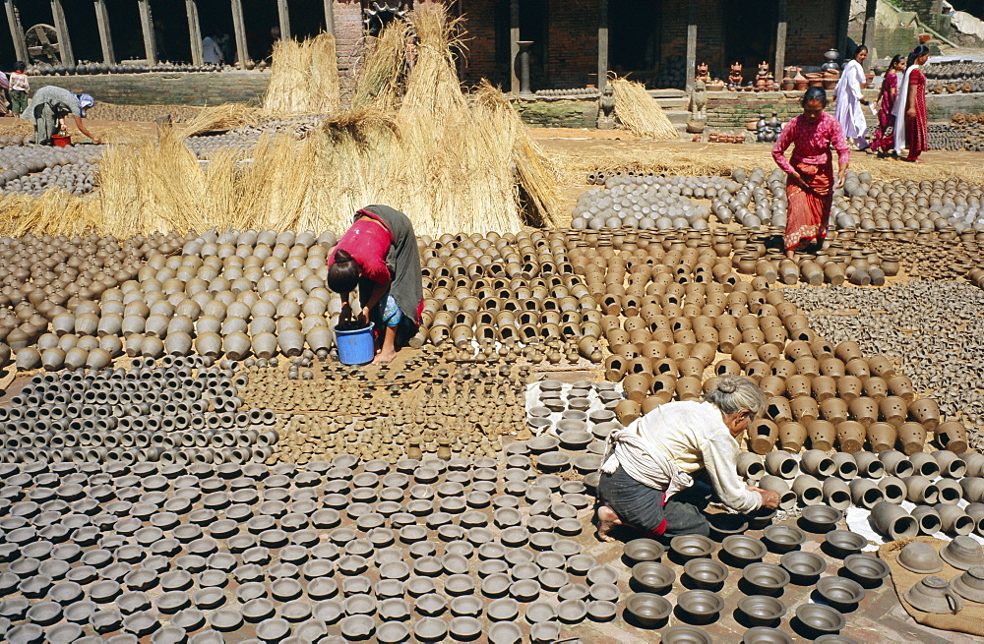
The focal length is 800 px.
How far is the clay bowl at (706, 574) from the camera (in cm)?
387.1
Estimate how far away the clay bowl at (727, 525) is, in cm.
425.0
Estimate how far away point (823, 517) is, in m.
4.352
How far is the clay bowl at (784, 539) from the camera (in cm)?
413.7
